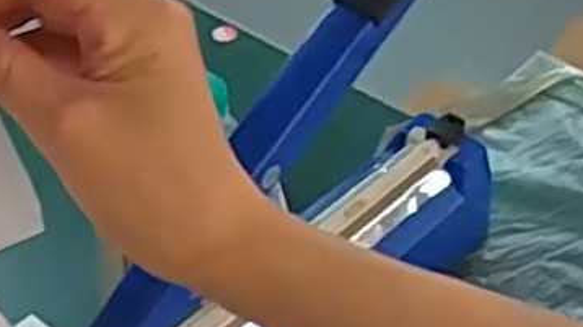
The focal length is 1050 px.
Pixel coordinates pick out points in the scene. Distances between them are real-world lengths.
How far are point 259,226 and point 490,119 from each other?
537 mm

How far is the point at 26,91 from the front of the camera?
302 millimetres

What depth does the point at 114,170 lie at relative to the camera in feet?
0.99

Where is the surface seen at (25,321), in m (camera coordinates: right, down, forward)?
(-0.189, 0.113, 0.735)

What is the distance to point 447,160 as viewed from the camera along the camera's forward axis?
0.70 metres

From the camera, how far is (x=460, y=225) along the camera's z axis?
0.72 meters

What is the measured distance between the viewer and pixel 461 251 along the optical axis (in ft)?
2.38

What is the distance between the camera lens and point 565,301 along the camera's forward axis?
72.9 cm

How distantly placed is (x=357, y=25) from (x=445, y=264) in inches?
9.36

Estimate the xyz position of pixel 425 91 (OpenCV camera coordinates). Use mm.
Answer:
(133, -73, 1092)

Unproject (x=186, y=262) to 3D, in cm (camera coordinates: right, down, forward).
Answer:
(-3.1, 3.0, 31.2)

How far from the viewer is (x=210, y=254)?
1.019ft

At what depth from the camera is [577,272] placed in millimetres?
738

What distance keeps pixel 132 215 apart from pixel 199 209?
2.0cm

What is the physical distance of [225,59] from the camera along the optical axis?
38.53 inches
